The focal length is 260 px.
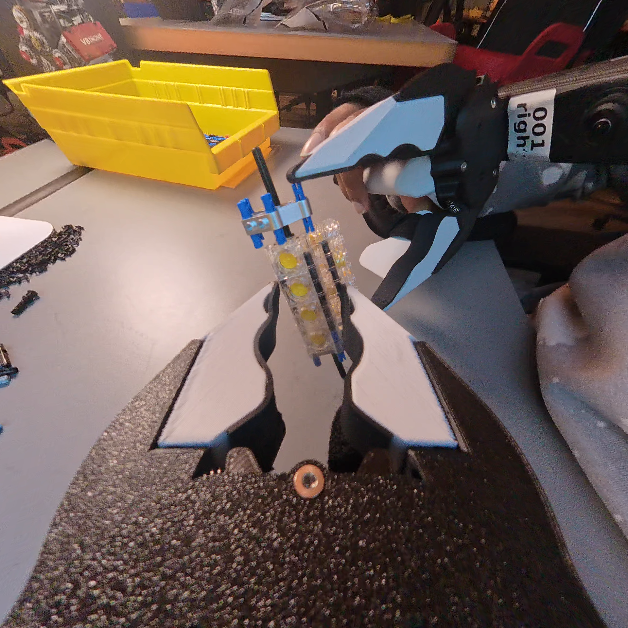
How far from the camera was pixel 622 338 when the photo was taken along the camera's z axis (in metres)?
0.149

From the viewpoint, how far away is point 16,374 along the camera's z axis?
0.192m

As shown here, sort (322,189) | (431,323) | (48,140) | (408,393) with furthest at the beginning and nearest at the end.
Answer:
(48,140)
(322,189)
(431,323)
(408,393)

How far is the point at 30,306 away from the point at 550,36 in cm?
116.5

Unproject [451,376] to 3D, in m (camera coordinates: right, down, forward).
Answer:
(0.042, 0.019, 0.081)

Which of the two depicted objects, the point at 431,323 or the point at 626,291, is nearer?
the point at 626,291

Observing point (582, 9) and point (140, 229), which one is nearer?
point (140, 229)

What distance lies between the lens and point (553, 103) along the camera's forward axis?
14.6cm

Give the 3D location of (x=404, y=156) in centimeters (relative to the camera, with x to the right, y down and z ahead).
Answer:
(5.2, -9.2, 15.4)

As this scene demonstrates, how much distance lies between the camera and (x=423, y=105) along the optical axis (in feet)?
0.462

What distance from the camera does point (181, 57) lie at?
523mm

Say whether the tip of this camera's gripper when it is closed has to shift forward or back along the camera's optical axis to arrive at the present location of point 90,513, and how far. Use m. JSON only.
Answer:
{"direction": "back", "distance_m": 0.102}

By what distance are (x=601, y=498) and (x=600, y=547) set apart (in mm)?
23

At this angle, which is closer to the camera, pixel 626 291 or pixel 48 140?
pixel 626 291

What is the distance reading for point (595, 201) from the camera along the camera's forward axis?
1.286 feet

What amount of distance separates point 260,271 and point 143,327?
0.115m

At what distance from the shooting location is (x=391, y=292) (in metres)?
0.172

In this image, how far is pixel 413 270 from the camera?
0.175 metres

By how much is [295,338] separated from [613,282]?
219 millimetres

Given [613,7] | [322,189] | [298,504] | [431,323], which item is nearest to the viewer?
[298,504]

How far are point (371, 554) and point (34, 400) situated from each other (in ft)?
0.800

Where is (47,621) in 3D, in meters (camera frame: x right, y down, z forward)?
(-0.039, 0.045, 0.038)

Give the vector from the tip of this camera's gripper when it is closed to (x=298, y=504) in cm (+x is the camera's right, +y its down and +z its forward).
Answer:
(-0.3, 5.0, -10.4)

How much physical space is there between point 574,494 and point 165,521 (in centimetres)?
21.4

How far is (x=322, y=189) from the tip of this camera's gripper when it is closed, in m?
0.291

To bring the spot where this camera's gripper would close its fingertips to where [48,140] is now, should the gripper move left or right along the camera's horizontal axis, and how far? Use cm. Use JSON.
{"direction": "left", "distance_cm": 49.5}

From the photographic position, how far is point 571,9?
0.786 metres
